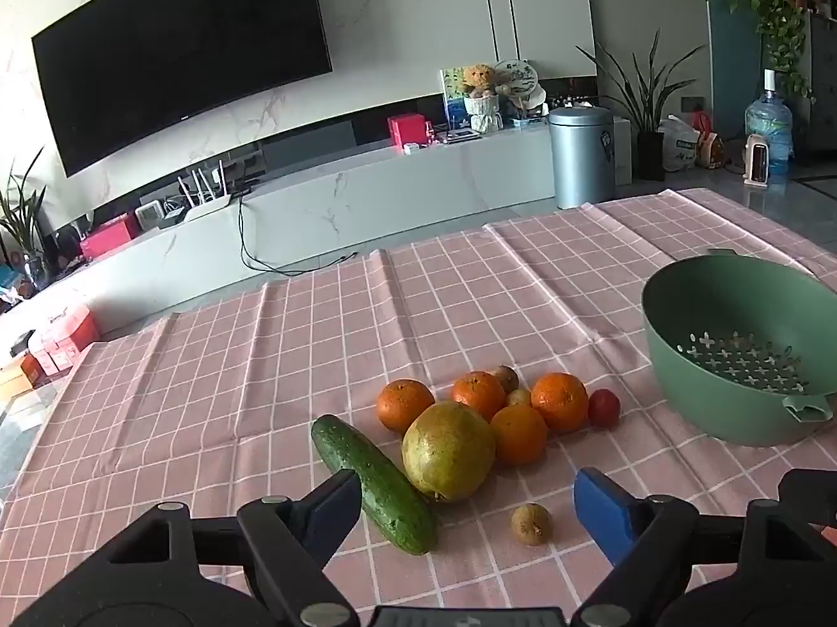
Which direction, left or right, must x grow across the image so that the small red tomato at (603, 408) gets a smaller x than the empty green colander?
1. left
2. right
2

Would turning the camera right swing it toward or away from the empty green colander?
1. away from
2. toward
2

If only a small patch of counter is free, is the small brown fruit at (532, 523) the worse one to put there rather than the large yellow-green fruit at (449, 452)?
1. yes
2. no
2

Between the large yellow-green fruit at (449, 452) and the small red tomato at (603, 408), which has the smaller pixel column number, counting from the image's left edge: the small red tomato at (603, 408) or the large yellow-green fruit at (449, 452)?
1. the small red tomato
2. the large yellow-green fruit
2

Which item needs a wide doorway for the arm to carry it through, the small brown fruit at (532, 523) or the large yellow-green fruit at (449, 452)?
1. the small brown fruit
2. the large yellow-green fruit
2

